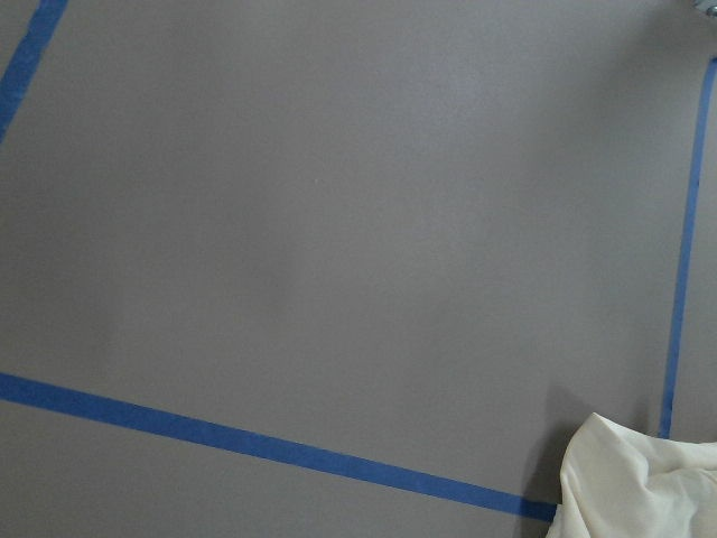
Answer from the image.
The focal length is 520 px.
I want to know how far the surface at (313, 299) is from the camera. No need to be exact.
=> 26 cm
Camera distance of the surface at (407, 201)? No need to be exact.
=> 28 cm
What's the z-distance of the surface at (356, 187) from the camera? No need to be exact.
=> 27 cm
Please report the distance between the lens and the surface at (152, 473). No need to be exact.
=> 22 cm
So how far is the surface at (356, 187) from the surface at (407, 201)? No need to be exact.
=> 3 cm
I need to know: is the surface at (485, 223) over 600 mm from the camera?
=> nope
